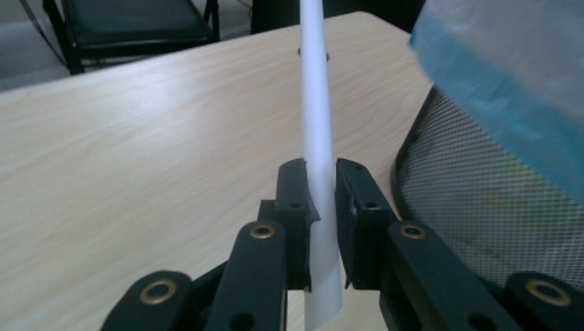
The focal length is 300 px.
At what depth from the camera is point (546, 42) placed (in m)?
0.114

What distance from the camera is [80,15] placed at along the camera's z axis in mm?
828

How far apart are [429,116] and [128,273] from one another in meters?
0.250

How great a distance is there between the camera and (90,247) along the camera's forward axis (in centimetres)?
20.2

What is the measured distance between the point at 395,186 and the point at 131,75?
0.310 meters

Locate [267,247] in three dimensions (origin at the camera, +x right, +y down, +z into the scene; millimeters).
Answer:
(-5, 18, 65)

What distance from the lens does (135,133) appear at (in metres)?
0.280

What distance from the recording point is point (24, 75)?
1.201 m

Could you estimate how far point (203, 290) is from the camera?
64 mm

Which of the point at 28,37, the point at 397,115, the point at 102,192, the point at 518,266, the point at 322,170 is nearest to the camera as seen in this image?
the point at 322,170

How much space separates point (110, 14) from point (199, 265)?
95.1 centimetres

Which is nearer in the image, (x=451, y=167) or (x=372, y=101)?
(x=451, y=167)

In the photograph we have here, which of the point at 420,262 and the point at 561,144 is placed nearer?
the point at 420,262

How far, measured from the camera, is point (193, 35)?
91.6 centimetres

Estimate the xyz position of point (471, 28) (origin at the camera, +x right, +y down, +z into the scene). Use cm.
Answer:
(8.7, -6.5, 14.2)

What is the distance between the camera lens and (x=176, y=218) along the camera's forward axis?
228mm

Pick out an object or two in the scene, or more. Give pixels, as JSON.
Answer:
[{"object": "long white tube", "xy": [316, 104]}]

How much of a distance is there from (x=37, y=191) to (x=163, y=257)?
4.41 inches
